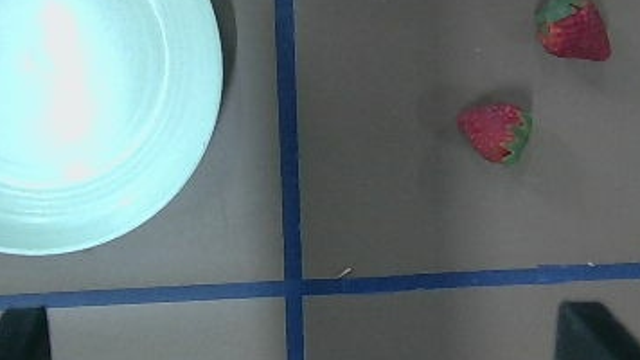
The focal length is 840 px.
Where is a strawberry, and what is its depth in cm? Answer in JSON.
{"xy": [572, 29], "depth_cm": 40.7}
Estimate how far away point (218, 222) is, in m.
0.465
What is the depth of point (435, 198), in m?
0.461
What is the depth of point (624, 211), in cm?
46.3
